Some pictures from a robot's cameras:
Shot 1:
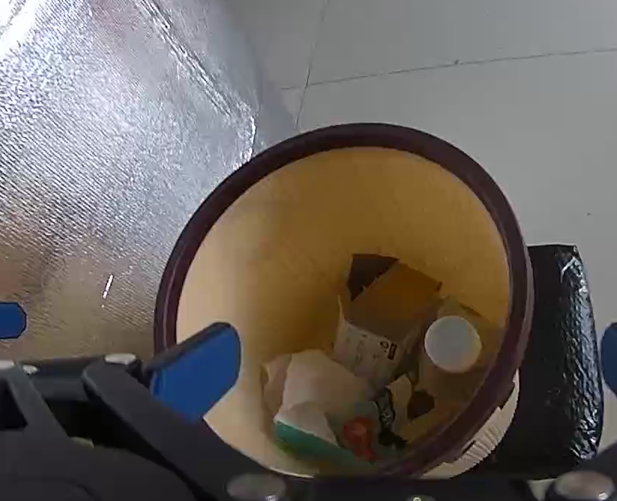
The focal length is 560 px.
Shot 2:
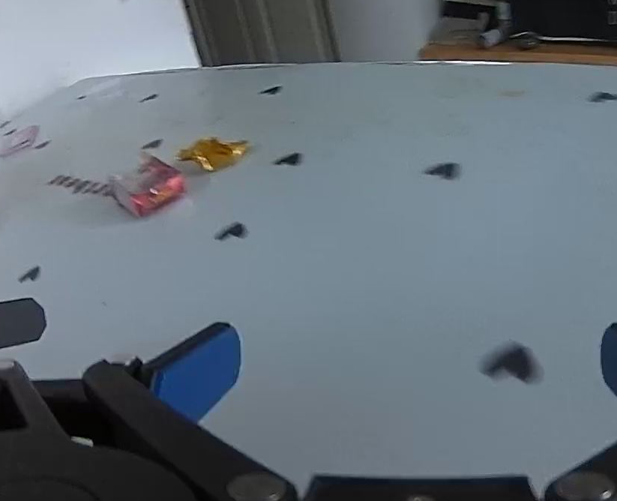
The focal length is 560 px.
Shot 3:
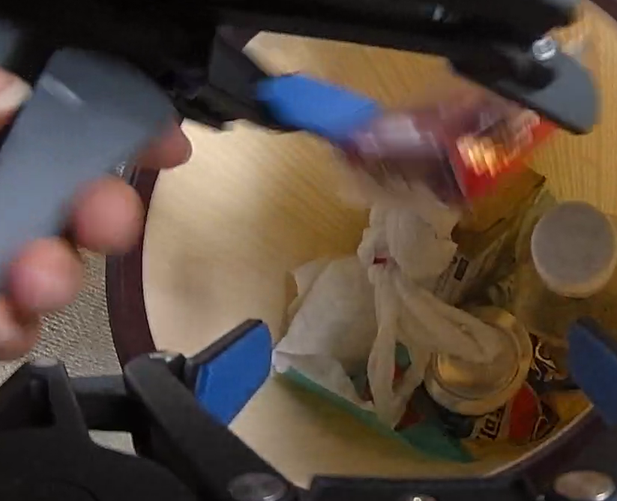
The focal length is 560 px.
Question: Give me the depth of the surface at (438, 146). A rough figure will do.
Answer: 159 millimetres

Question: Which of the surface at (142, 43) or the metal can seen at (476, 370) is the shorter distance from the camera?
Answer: the surface at (142, 43)

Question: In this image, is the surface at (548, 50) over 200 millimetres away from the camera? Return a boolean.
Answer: false

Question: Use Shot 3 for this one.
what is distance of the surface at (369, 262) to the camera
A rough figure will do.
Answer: 313 millimetres

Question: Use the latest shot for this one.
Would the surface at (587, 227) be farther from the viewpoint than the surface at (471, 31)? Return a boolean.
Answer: true

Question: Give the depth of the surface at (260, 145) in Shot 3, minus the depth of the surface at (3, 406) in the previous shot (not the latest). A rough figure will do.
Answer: 224 millimetres

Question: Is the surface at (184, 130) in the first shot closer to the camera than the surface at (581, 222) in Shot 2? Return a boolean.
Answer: false

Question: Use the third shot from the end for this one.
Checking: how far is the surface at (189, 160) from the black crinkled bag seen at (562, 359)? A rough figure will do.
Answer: 422 millimetres

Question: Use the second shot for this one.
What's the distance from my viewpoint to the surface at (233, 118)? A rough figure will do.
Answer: 676 millimetres

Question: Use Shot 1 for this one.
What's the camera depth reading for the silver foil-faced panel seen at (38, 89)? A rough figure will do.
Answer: 385 millimetres

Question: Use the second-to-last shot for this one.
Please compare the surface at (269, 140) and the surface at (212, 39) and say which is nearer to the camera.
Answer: the surface at (269, 140)

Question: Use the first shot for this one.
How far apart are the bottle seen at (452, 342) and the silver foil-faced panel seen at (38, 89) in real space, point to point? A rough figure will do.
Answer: 351 millimetres

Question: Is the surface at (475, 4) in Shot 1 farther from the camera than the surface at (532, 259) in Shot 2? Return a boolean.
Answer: true

